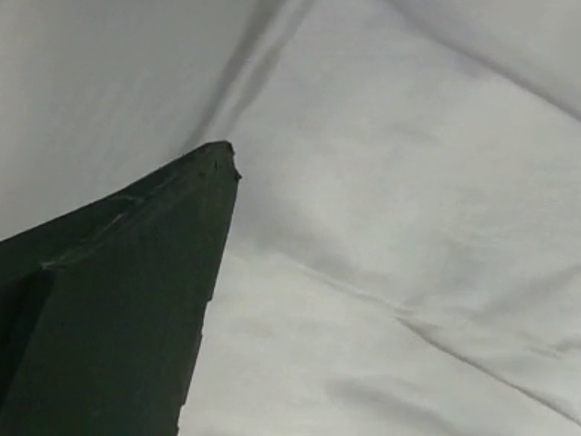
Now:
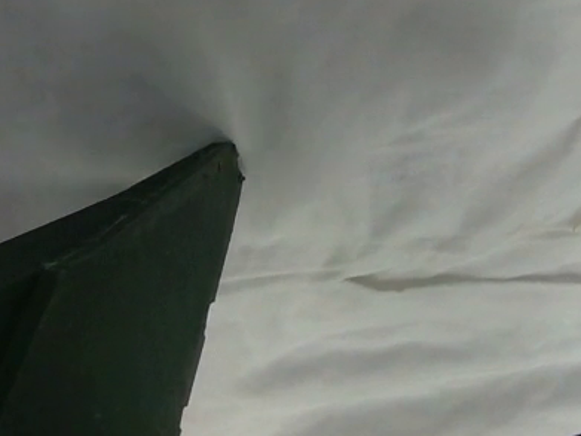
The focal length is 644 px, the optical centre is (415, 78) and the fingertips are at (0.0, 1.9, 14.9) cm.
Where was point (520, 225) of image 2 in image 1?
[527, 332]
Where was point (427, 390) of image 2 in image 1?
out of view
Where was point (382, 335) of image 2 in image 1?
[412, 390]
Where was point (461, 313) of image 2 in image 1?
[472, 397]
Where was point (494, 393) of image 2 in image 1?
out of view
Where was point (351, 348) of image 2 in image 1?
[387, 391]
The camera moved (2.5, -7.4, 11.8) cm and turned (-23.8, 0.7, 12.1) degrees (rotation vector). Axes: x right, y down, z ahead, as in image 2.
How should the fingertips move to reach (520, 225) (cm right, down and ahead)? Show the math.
Same point in image 1: (527, 332)
Lens distortion: small
With the camera's turn undone = (527, 332) rotated by (23.8, -0.7, -12.1) degrees = (532, 28)
Parallax in y = 28 - 225 = -197 px
Pixels from centre = 28 - 78 = -50 px
Depth = (focal length * move down - pixels from centre * move ahead) / parallax = (644 * (-7.4) - (-50) * 11.8) / (-197) = (-4765.6 - (-590)) / (-197) = -4175.6 / (-197) = 21.2 cm
Right of the camera = (x - centre x) * depth / focal length = (520 - 415) * 21.2 / 644 = 3.5 cm
Down from the camera = (y - centre y) * depth / focal length = (225 - 78) * 21.2 / 644 = 4.8 cm
From the fingertips = (right, down, depth) - fingertips = (3.5, 4.8, 21.2) - (0.0, 1.9, 14.9) = (3.5, 2.9, 6.3) cm
Between the fingers? no
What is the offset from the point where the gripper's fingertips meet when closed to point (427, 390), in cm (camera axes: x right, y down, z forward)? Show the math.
Same point in image 1: out of view, so can't triangulate
Estimated depth ≈ 24.4 cm
Right of the camera = (x - centre x) * depth / focal length = (427 - 415) * 24.4 / 644 = 0.5 cm
Down from the camera = (y - centre y) * depth / focal length = (390 - 78) * 24.4 / 644 = 11.8 cm
From the fingertips = (right, down, depth) - fingertips = (0.5, 11.8, 24.4) - (0.0, 1.9, 14.9) = (0.5, 9.9, 9.5) cm
Between the fingers? no
